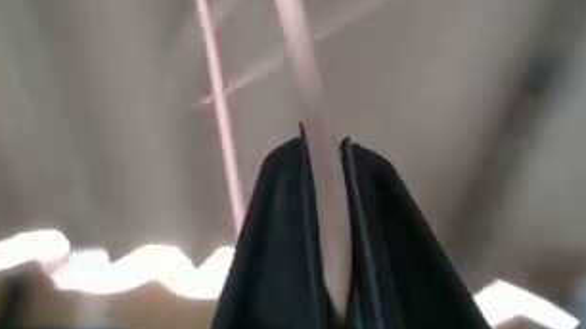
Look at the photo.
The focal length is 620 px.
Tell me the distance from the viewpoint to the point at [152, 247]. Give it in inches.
50.0
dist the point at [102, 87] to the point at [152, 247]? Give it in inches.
18.0
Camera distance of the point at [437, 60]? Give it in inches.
34.7
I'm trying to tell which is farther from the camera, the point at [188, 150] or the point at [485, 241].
point at [485, 241]
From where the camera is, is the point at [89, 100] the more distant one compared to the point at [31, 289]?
No.
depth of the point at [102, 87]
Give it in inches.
35.9
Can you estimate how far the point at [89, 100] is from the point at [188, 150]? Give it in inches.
7.3
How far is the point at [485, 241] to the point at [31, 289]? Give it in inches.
35.9
